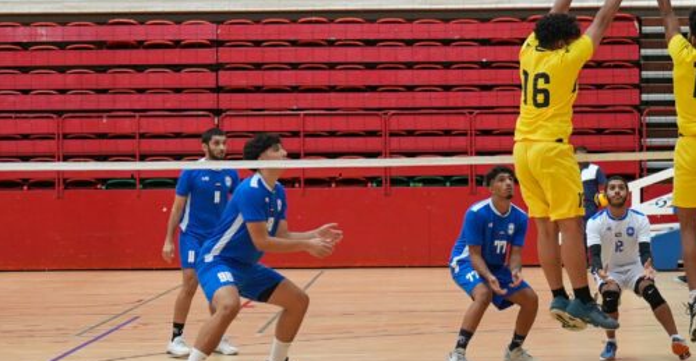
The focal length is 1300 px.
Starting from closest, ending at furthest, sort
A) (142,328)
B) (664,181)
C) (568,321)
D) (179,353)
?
(568,321) < (179,353) < (142,328) < (664,181)

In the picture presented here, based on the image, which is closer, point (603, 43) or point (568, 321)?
point (568, 321)

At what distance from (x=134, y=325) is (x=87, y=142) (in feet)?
26.9

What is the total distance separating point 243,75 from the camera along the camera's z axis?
19982 mm

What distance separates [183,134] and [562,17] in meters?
12.9

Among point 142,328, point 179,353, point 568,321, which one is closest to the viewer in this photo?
point 568,321

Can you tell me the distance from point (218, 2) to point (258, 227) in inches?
476

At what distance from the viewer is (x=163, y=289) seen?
16284 millimetres

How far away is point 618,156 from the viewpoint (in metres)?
8.90

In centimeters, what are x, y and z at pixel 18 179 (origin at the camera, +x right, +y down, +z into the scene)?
(-499, -2, 2000)

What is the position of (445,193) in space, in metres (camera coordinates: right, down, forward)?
(1.43, 0.18, 18.95)

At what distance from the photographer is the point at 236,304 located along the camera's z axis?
793cm

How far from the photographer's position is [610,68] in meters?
19.7

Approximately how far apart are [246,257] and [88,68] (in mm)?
12870

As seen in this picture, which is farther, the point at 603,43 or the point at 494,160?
the point at 603,43

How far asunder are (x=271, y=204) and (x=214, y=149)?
2.00 m

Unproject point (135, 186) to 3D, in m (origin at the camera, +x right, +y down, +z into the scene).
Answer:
(-3.21, 0.09, 19.89)

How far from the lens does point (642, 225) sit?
378 inches

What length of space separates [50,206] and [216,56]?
3350 millimetres

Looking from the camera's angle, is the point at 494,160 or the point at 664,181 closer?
the point at 494,160

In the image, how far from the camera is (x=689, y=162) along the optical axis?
25.1 ft

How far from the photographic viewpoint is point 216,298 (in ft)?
26.3

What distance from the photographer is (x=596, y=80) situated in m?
19.7
